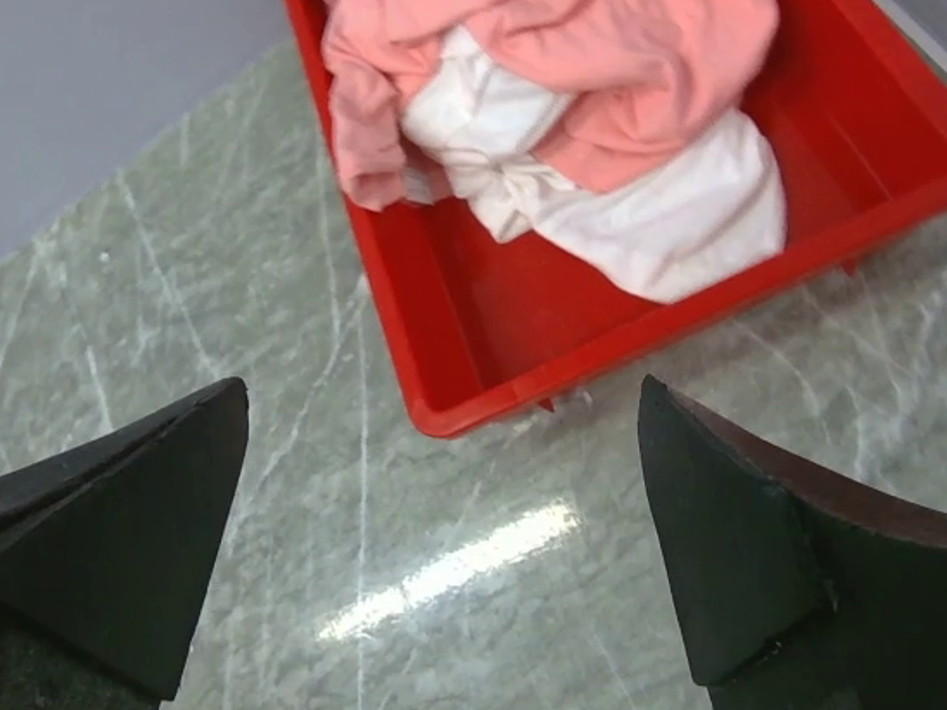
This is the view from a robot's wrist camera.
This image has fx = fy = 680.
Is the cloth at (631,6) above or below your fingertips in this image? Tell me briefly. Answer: The cloth at (631,6) appears above the fingertips in the image.
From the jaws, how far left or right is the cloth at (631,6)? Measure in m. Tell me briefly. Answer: 0.099 metres right, approximately.
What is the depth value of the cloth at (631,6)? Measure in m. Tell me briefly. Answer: The camera is 0.384 metres from the cloth at (631,6).
